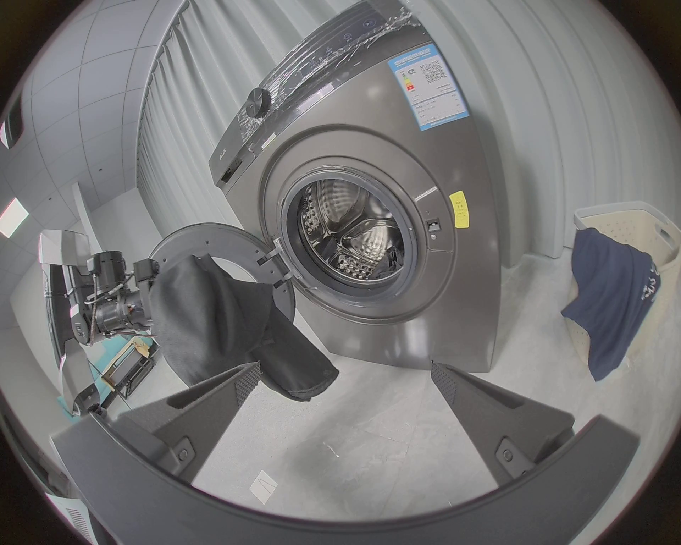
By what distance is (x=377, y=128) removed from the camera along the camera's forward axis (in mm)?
221

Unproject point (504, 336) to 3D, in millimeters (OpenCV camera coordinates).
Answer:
(525, 211, 454)

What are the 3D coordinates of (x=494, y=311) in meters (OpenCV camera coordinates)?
(0.296, 0.077, 0.288)

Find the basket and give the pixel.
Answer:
[630,220]

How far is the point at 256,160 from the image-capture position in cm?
34.2

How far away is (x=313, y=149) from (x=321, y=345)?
2.525 ft

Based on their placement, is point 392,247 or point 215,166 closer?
point 215,166

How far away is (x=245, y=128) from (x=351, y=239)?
53.3cm

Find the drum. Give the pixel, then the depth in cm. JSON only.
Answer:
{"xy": [352, 226], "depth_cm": 69.4}

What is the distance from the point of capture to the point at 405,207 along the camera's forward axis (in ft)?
0.913

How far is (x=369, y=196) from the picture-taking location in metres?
0.571

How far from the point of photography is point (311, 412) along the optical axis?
1.790 ft

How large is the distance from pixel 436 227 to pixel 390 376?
0.508 metres

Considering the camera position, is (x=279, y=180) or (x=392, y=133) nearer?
(x=392, y=133)

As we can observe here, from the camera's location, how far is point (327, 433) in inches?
18.15

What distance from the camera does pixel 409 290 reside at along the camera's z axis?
0.367 meters

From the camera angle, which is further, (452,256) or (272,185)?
(272,185)

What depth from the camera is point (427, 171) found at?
0.228m

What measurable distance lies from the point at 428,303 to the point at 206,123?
1.654 meters
